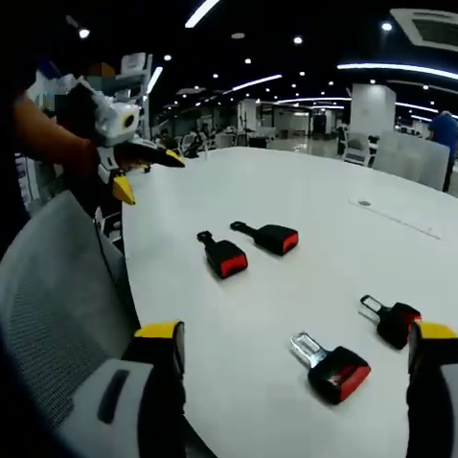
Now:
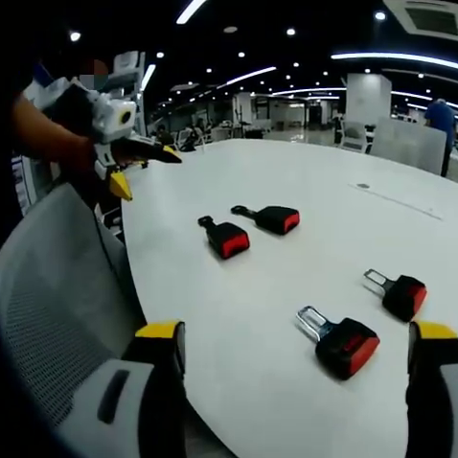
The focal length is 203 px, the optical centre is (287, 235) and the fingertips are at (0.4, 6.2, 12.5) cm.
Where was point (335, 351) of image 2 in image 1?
[327, 378]
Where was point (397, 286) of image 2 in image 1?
[392, 313]
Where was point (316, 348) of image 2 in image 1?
[309, 374]
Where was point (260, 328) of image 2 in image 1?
[255, 351]
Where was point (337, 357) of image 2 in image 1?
[329, 384]
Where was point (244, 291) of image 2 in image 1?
[241, 313]
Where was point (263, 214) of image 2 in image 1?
[263, 232]
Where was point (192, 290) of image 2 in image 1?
[190, 308]
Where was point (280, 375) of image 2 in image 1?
[273, 398]
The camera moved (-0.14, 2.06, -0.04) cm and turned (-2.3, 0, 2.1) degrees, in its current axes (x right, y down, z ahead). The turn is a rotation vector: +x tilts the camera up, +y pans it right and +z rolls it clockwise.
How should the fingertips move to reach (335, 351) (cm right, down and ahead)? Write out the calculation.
In image 1: (327, 378)
Lens distortion: too large to triangulate
Depth by eye ≈ 14.9 cm
Right of the camera ≈ 4.1 cm
Down from the camera ≈ 9.9 cm
Offset = (right, down, depth) - fingertips = (4.1, 9.9, 14.9) - (0.4, 6.2, 12.5) = (3.7, 3.7, 2.4) cm
Between the fingers? no
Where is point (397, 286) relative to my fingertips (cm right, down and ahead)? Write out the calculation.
In image 1: (392, 313)
Lens distortion: too large to triangulate
Depth by eye ≈ 20.6 cm
Right of the camera ≈ 12.8 cm
Down from the camera ≈ 5.9 cm
Offset = (right, down, depth) - fingertips = (12.8, 5.9, 20.6) - (0.4, 6.2, 12.5) = (12.4, -0.3, 8.1) cm
Between the fingers? no
